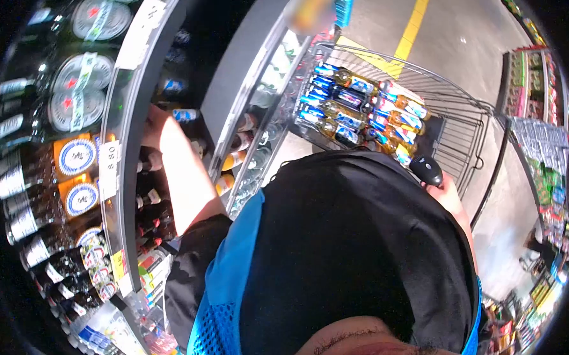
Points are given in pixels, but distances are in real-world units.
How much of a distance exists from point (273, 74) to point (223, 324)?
2.776ft

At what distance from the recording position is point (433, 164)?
360 millimetres

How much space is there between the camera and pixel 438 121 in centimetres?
63.9

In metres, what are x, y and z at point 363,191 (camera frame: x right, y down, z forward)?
(0.122, 0.021, 0.284)

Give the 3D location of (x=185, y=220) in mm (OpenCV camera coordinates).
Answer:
(-204, 88, 362)

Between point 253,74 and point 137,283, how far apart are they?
2.140ft

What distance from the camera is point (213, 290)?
176 millimetres

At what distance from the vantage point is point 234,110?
20.62 inches

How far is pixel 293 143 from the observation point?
1.396 metres

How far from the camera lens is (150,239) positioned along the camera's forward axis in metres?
0.477

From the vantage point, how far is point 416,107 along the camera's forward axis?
67.3 cm

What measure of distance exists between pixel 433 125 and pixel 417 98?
0.154m

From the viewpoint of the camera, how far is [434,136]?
655 millimetres

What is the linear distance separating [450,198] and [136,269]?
2.471 feet

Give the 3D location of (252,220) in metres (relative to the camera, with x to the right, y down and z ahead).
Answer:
(-0.044, 0.058, 0.258)

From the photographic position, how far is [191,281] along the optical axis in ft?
0.605
